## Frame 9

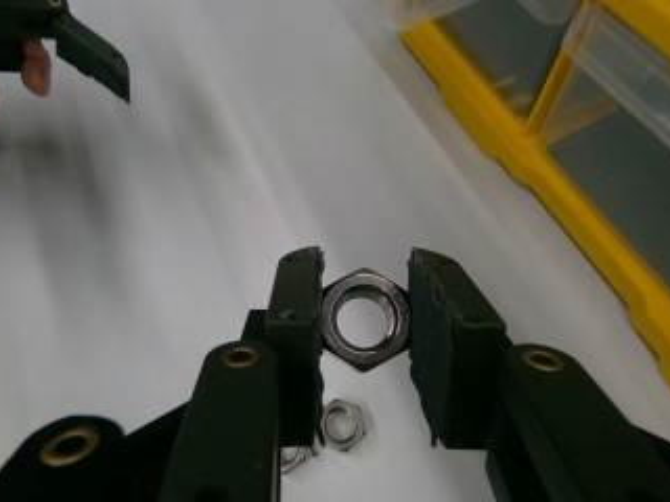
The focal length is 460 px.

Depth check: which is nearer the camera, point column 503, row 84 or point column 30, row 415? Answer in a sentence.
Between point column 30, row 415 and point column 503, row 84, the nearer to the camera turns out to be point column 30, row 415.
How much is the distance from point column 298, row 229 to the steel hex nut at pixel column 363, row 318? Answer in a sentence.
The Euclidean distance from point column 298, row 229 to the steel hex nut at pixel column 363, row 318 measures 6.5 cm.
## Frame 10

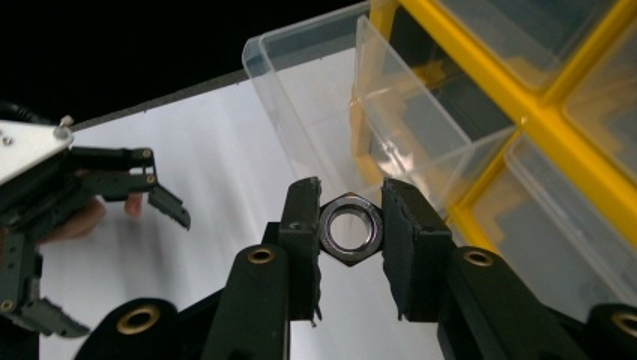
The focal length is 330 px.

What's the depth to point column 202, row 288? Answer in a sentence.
Seen from the camera, point column 202, row 288 lies at a depth of 31.2 cm.
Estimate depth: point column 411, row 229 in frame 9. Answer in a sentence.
Along the camera's viewing axis, point column 411, row 229 in frame 9 is 26.0 cm out.
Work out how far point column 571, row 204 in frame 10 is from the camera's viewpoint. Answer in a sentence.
Point column 571, row 204 in frame 10 is at a depth of 13.6 cm.
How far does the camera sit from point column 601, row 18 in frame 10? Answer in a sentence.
The depth at point column 601, row 18 in frame 10 is 10.9 cm.
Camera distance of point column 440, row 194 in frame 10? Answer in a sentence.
The depth at point column 440, row 194 in frame 10 is 18.5 cm.
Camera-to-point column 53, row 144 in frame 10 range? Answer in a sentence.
The depth of point column 53, row 144 in frame 10 is 20.7 cm.
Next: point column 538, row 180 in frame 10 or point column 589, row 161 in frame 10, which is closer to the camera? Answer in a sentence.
Out of point column 538, row 180 in frame 10 and point column 589, row 161 in frame 10, closest to the camera is point column 589, row 161 in frame 10.
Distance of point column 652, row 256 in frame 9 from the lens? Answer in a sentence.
The distance between the camera and point column 652, row 256 in frame 9 comes out to 21.1 cm.
